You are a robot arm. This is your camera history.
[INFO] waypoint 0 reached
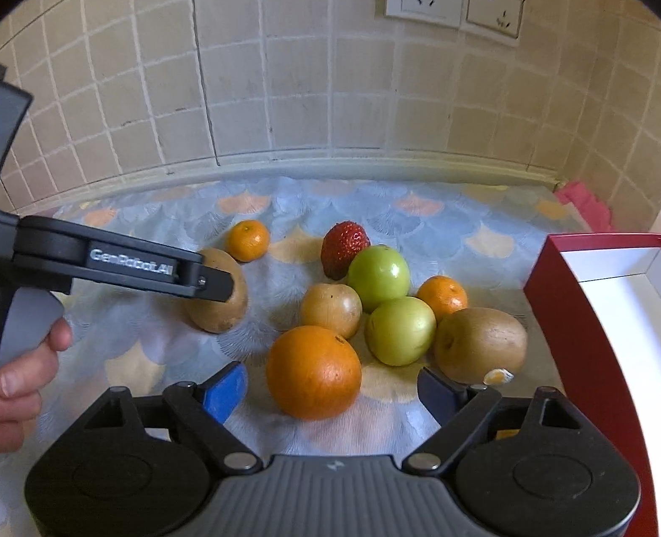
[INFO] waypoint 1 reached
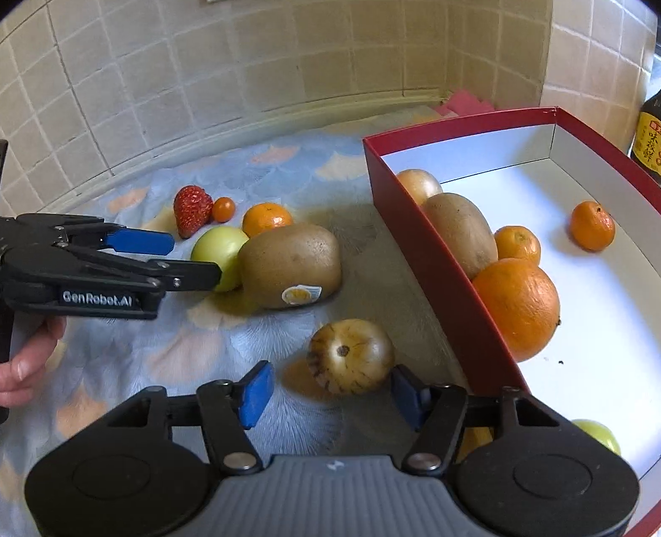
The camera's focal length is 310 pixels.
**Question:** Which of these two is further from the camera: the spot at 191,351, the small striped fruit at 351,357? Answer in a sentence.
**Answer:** That's the spot at 191,351.

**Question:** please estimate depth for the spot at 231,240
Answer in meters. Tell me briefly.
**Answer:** About 0.210 m.

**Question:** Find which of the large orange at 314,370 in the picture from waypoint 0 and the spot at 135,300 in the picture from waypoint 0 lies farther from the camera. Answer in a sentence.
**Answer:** The spot at 135,300 in the picture from waypoint 0 is the farther one.

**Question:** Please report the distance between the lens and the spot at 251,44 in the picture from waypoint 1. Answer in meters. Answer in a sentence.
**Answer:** It's about 0.312 m away.

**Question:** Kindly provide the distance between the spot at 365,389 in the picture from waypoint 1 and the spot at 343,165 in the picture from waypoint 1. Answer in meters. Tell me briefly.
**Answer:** About 0.236 m apart.

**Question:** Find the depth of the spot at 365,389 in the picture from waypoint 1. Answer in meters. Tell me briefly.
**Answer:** Roughly 0.148 m.

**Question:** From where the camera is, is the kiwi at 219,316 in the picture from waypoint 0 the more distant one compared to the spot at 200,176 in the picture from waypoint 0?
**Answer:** no

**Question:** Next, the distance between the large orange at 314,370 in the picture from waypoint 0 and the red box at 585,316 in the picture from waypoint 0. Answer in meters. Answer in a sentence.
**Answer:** It's about 0.186 m.

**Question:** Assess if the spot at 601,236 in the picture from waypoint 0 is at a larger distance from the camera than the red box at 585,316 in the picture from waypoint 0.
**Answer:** yes

